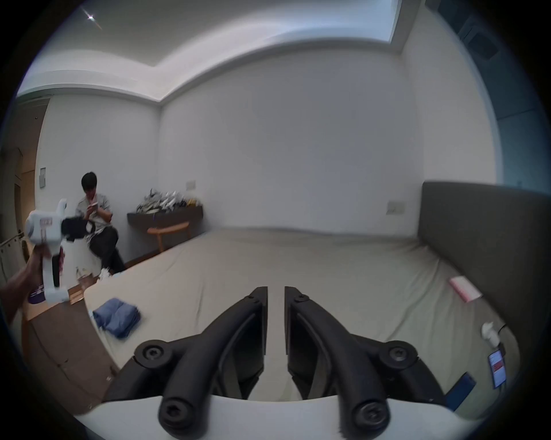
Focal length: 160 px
Roughly how far is the spot at pixel [292, 130] from the spot at pixel [330, 122] in the actual scene?
(A) 34.5 cm
(B) 144.7 cm
(C) 70.6 cm
Answer: A
camera to the spot at pixel [216, 225] distance pls
(A) 121.0 cm
(B) 177.5 cm
Answer: B
how far past the spot at pixel [345, 273] is the spot at pixel [292, 130], depth-wise
(A) 27.2 cm
(B) 54.4 cm
Answer: B
How far is the spot at pixel [299, 137] from the spot at pixel [345, 273]?
(A) 35.8 cm
(B) 52.7 cm
(C) 114.3 cm
(D) 77.6 cm
Answer: C
camera to the spot at pixel [385, 121] distance pls
(A) 25.0 cm
(B) 12.4 cm
(C) 101.6 cm
(D) 50.4 cm
Answer: C
Find the distance between the spot at pixel [385, 321] and the camera.
(A) 21.4 cm
(B) 11.3 cm
(C) 5.9 cm
(D) 40.8 cm
Answer: D
Camera distance of the spot at pixel [299, 137]?
(A) 283.8 cm
(B) 129.9 cm
(C) 59.5 cm
(D) 620.0 cm
Answer: B
